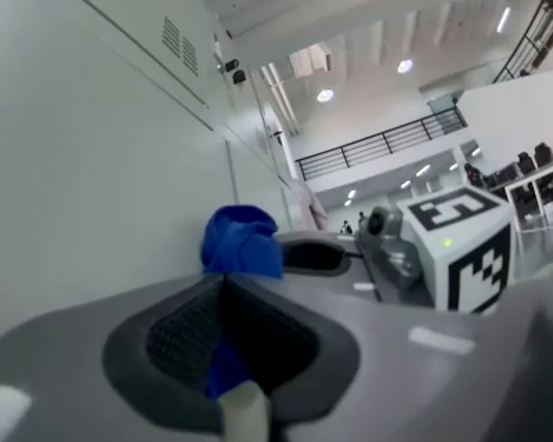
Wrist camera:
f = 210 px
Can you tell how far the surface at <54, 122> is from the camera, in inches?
2
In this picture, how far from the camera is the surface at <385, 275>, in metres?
0.14
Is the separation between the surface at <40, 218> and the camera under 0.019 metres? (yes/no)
no
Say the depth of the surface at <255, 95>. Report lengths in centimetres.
52
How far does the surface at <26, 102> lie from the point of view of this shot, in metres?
0.04
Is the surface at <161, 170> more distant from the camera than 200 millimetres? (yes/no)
no
